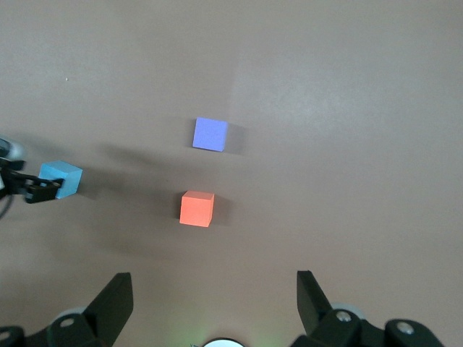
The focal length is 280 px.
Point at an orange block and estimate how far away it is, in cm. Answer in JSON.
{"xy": [197, 209], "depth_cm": 59.4}
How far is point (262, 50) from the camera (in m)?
0.588
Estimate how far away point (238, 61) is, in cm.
59.5
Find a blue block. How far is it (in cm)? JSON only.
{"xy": [210, 130], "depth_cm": 56.4}
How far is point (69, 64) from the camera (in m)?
0.618
